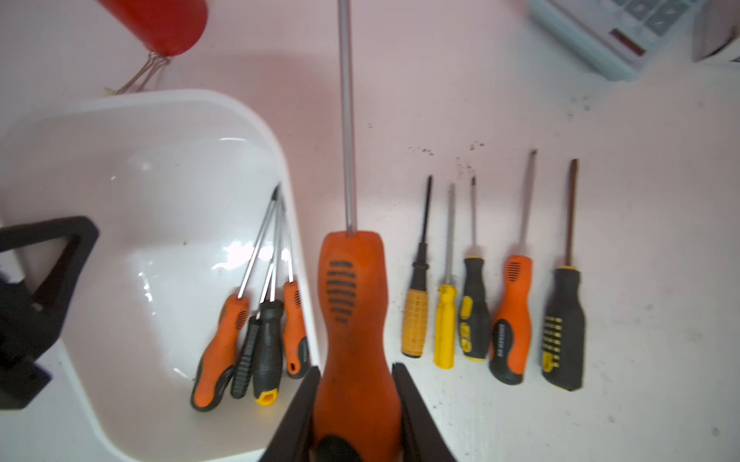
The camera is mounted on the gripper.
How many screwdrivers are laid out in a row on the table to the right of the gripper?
Five screwdrivers.
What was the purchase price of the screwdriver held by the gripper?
The purchase price cannot be determined from the photo.
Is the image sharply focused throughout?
No, the image appears somewhat soft and blurred.
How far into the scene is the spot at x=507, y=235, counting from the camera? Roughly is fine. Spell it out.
Two hundred fifty-one millimetres
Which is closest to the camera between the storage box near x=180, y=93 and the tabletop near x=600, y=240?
The storage box
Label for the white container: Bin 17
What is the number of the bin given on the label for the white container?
The label gives the bin number as 17.
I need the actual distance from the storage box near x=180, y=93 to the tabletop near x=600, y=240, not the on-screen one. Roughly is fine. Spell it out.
Three hundred fifty-two millimetres
